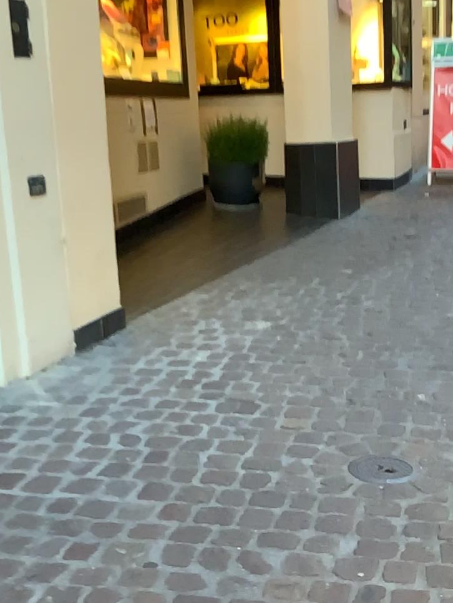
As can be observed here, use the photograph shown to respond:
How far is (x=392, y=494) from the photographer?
271cm

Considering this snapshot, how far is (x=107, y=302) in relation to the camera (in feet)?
14.6

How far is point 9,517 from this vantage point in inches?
106

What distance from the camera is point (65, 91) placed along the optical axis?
4.07 m

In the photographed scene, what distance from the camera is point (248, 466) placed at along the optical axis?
2.95 m

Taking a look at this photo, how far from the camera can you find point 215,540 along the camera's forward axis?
2.51 metres

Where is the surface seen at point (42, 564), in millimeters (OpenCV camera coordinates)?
(-449, 643, 2434)

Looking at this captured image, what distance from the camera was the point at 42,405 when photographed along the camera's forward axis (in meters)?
3.55

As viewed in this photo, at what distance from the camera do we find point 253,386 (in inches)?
144

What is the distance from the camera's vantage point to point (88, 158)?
425cm
